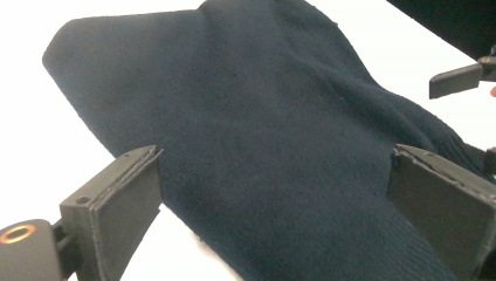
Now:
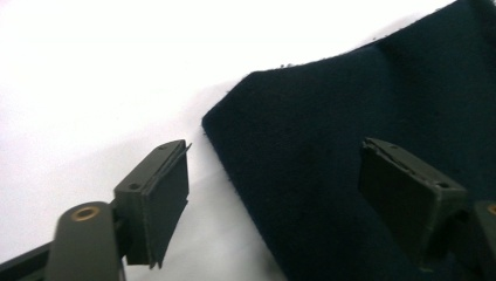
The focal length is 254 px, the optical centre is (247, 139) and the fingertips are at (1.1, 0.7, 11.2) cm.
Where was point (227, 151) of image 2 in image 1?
[71, 91]
